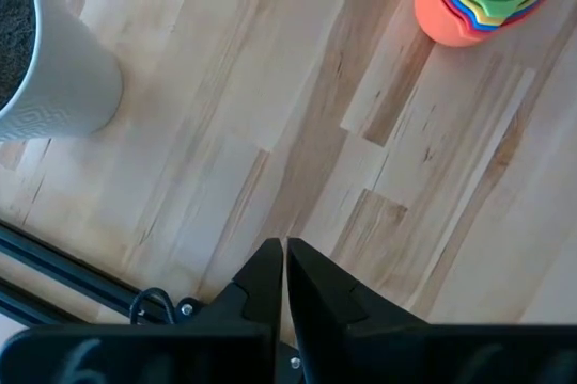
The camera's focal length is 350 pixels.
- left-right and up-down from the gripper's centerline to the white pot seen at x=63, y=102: left by 14cm, up by 3cm
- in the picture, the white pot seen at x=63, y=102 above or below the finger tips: above
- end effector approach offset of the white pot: 15cm
